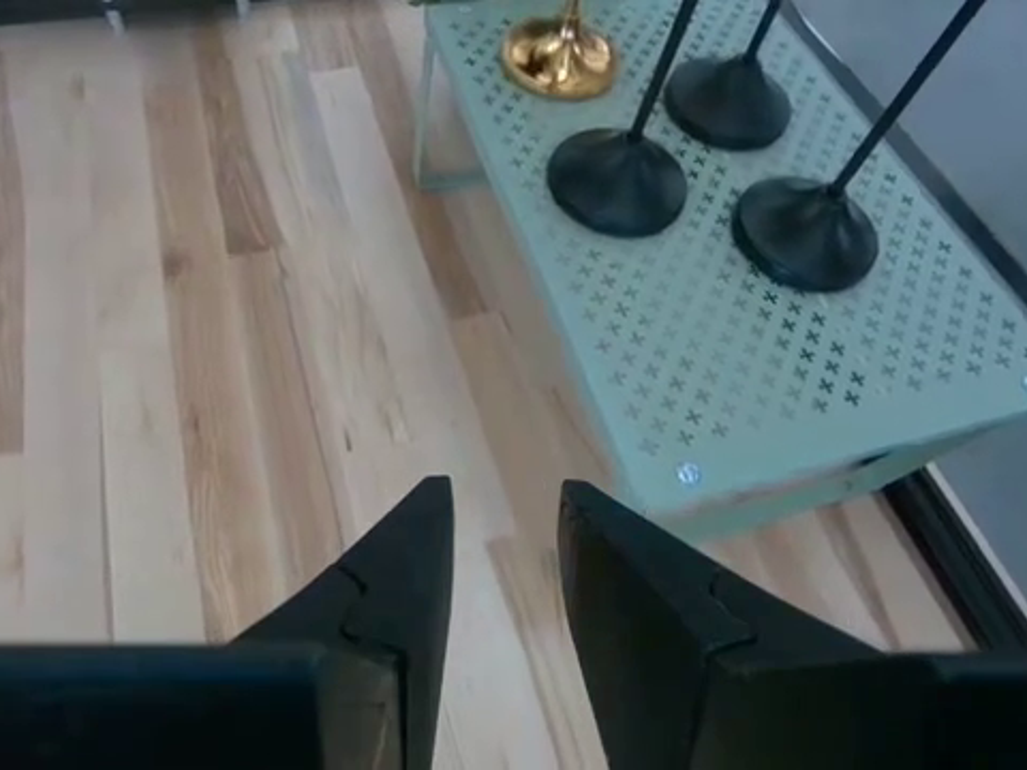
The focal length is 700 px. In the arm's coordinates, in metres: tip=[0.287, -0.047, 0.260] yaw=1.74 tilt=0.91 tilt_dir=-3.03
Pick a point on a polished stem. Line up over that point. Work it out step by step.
Polished stem: at (642, 116)
Going straight down, the gripper lands at: (416, 715)
Gap right in the image ≈ 0.086 m
Gap up in the image ≈ 0.226 m
Image right, in the arm's axes = (cos(yaw), sin(yaw)) = (cos(1.74), sin(1.74)) = (-0.168, 0.986)
Image up, in the arm's axes = (-sin(yaw), cos(yaw)) = (-0.986, -0.168)
Move = gap right × image right + gap up × image up = 0.086 × (-0.168, 0.986) + 0.226 × (-0.986, -0.168) = (-0.237, 0.047) m
Goal = tip + move = (0.287, -0.047) + (-0.237, 0.047) = (0.050, 0.000) m
Length of the move = √((-0.237)² + 0.047²) = 0.242 m
Lined up before the move (within 0.02 m)? 0.242 ≥ 0.02, so no
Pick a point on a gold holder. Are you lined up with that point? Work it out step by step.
Gold holder: at (557, 56)
Going straight down, the gripper lands at: (416, 715)
Gap right in the image ≈ 0.059 m
Gap up in the image ≈ 0.303 m
Image right, in the arm's axes = (cos(yaw), sin(yaw)) = (cos(1.74), sin(1.74)) = (-0.168, 0.986)
Image up, in the arm's axes = (-sin(yaw), cos(yaw)) = (-0.986, -0.168)
Move = gap right × image right + gap up × image up = 0.059 × (-0.168, 0.986) + 0.303 × (-0.986, -0.168) = (-0.309, 0.007) m
Goal = tip + move = (0.287, -0.047) + (-0.309, 0.007) = (-0.022, -0.040) m
Length of the move = √((-0.309)² + 0.007²) = 0.309 m
Lined up (within 0.02 m)? 0.309 ≥ 0.02, so no
